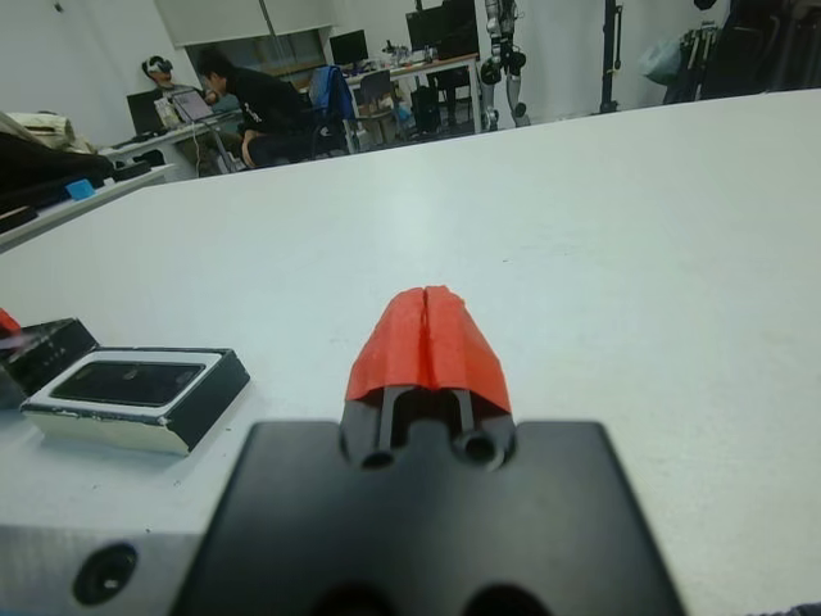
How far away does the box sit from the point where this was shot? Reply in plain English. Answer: It's about 171 millimetres away.
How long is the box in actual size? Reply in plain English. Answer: Around 109 millimetres long.
